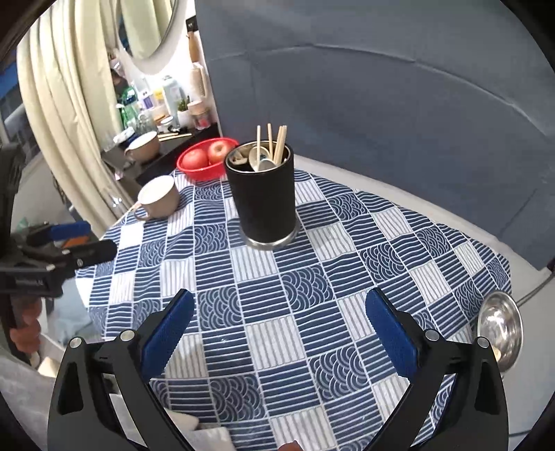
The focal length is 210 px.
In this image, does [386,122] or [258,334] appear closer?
[258,334]

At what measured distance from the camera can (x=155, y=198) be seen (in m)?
0.420

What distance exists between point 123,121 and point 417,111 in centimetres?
123.5

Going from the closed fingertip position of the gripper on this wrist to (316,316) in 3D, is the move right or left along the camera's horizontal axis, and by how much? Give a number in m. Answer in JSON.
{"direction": "right", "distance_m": 0.059}

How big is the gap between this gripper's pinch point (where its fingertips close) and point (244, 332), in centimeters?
21.0

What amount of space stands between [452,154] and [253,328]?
505mm

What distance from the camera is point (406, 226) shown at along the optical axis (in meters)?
0.396

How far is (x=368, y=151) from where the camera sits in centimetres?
44.6

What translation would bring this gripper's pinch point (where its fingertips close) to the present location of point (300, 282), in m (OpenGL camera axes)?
(0.037, -0.049, -0.216)

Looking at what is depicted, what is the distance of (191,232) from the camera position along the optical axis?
425 millimetres

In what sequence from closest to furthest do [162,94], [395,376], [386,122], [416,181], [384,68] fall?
[395,376], [384,68], [386,122], [416,181], [162,94]

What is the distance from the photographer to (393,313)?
0.085 metres

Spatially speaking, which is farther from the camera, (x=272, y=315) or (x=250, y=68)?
(x=250, y=68)

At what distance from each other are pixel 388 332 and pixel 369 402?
239 mm

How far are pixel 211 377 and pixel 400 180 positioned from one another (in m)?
0.553

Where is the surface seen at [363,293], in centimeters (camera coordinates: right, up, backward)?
(14.0, -10.3, -31.9)

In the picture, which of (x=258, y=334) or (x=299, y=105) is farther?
(x=299, y=105)

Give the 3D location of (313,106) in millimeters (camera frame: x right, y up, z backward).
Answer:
(85, 295, -444)

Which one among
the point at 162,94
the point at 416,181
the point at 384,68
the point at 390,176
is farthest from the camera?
the point at 162,94

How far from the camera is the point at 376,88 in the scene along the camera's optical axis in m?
0.326

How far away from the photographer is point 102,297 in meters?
0.332

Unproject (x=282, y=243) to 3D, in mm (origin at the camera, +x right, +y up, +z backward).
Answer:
(9, -24, -392)

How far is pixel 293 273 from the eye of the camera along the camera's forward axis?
35.6 centimetres

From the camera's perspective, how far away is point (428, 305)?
0.284 metres

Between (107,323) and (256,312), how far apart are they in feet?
1.025

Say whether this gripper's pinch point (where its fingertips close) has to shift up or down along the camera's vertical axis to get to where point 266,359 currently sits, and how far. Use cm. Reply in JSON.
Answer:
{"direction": "down", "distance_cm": 14.8}

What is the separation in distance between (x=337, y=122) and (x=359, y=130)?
5.6 centimetres
